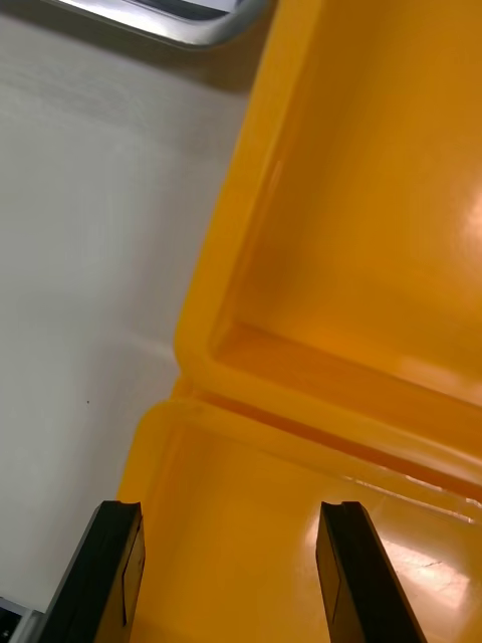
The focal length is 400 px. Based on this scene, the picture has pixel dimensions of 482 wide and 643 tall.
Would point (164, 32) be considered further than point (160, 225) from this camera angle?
No

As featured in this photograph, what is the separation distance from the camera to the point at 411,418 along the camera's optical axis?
20.2cm

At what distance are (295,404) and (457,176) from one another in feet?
0.504

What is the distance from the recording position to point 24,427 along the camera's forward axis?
286 millimetres

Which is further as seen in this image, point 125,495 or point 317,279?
point 317,279

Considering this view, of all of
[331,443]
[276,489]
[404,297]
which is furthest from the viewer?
[276,489]

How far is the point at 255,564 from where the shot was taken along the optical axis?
29.8cm

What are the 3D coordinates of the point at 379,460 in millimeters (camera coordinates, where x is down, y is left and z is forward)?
(69, -72, 194)

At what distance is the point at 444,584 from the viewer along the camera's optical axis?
0.284m

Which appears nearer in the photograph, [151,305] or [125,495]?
[125,495]

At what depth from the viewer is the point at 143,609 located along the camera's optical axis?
32.2 cm

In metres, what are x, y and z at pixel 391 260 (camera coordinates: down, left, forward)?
(-0.035, -0.093, 0.231)

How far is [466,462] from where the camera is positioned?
18.9 cm

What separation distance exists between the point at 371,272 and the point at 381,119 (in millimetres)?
83

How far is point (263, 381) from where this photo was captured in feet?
0.619

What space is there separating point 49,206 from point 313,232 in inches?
6.30

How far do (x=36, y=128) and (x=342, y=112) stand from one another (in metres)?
0.177

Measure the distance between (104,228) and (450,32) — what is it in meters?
0.214

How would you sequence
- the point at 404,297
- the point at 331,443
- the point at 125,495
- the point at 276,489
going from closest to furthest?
the point at 331,443
the point at 125,495
the point at 404,297
the point at 276,489

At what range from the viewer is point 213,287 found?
0.179 meters

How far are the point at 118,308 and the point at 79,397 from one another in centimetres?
7.3

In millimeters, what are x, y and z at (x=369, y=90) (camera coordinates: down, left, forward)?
(-123, -73, 210)

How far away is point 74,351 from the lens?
0.265 metres
